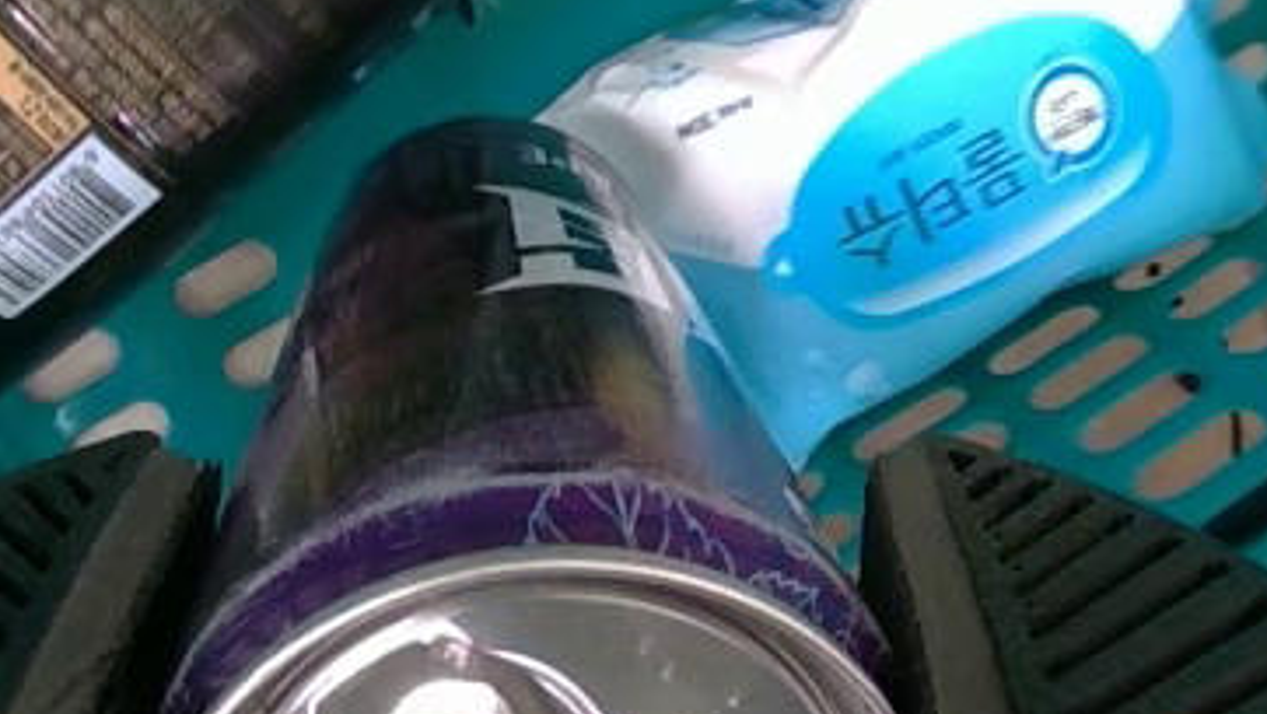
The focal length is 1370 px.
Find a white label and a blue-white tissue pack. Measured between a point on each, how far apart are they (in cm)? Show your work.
White label: at (68, 215), depth ≈ 21.1 cm
Blue-white tissue pack: at (876, 155), depth ≈ 24.5 cm
Gap across the image ≈ 13.2 cm
Depth gap = 24.5 - 21.1 = 3.4 cm
Total distance = √(gap across the image² + depth gap²) = √(13.2² + 3.4²) = 13.6 cm
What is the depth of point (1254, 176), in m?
0.268
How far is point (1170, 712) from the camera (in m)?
0.085
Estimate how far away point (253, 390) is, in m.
0.290
